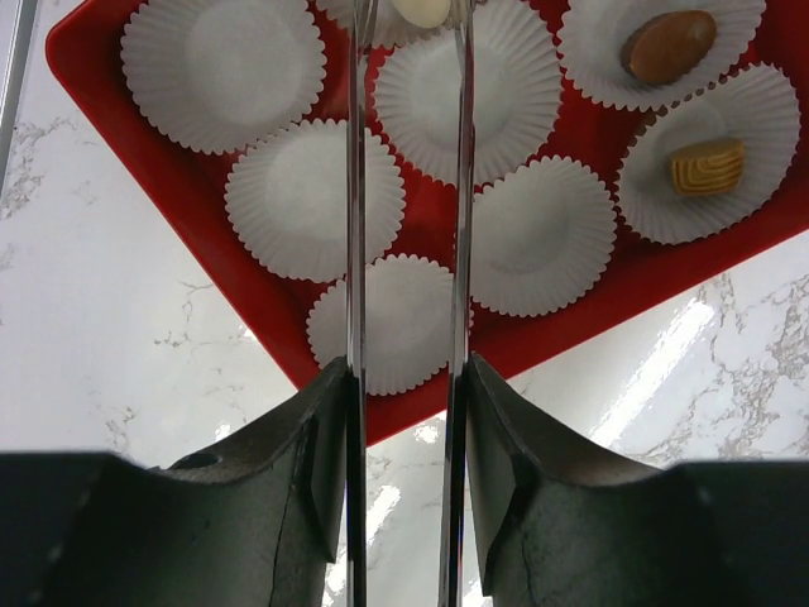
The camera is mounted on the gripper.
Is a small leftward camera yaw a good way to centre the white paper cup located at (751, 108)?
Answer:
no
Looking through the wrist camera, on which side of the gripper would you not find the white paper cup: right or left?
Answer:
left
